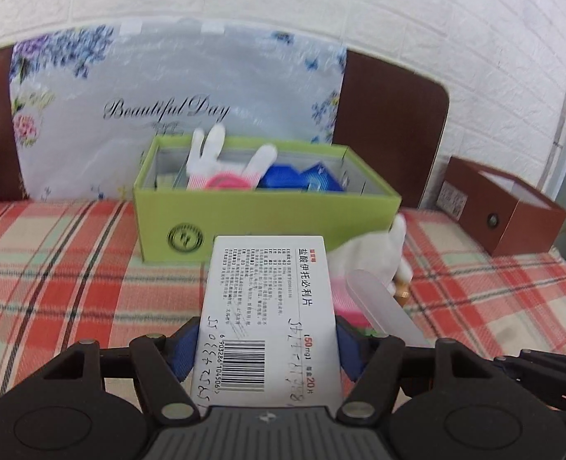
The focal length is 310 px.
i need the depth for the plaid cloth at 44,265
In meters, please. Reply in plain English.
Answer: About 0.254 m from the camera.
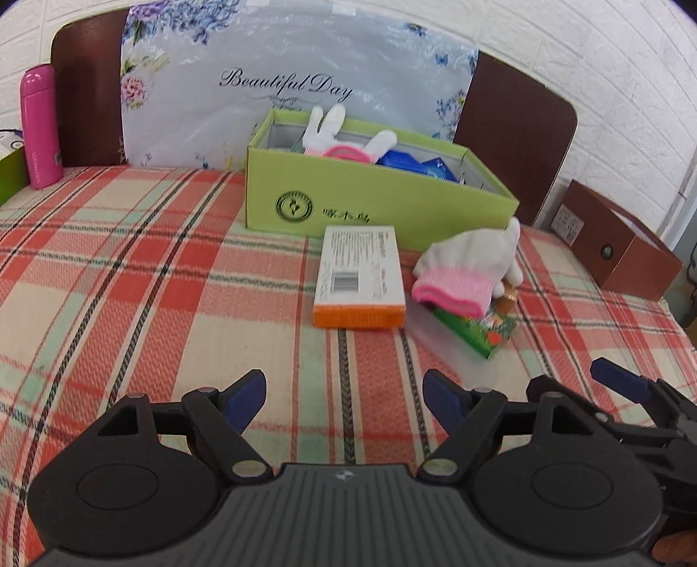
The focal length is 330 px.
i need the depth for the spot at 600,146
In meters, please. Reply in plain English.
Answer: About 0.409 m from the camera.
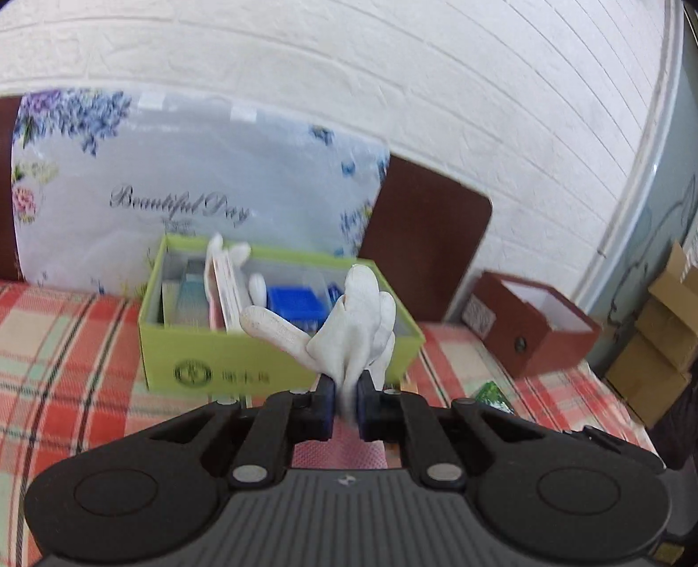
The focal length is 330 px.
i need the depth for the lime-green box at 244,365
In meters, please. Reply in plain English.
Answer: About 0.275 m from the camera.
